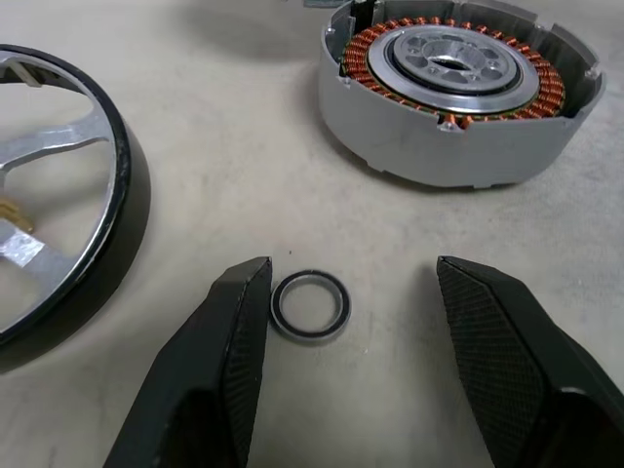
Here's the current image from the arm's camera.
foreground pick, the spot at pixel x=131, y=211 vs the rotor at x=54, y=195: the spot at pixel x=131, y=211
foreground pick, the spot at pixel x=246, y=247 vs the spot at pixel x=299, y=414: the spot at pixel x=299, y=414
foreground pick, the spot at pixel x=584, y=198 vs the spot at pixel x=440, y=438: the spot at pixel x=440, y=438
